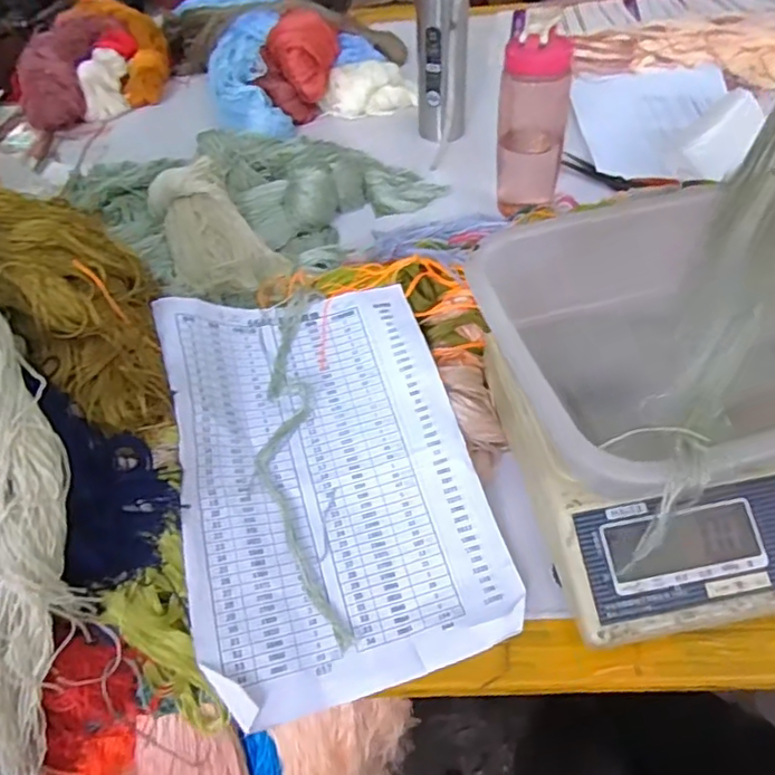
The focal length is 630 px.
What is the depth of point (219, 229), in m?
0.628
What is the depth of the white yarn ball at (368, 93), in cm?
90.9
